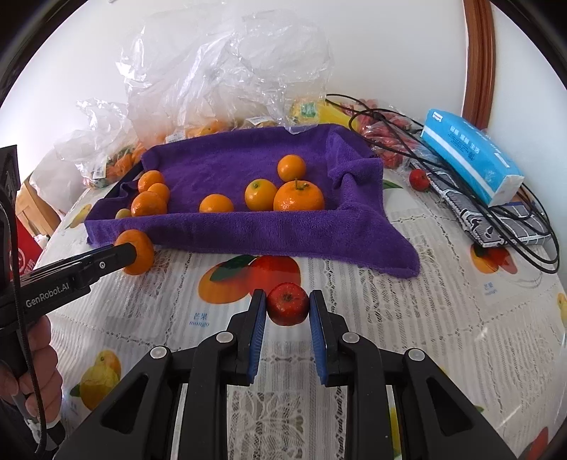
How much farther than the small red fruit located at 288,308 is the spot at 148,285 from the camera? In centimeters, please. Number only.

6.6

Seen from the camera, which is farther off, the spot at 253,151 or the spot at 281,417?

spot at 253,151

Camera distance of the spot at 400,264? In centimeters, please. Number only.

15.5

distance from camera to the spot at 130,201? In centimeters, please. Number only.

26.3

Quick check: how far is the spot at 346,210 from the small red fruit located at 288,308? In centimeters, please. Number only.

8.6

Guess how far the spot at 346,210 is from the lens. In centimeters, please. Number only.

15.5

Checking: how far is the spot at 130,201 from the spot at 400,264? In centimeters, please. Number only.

35.0

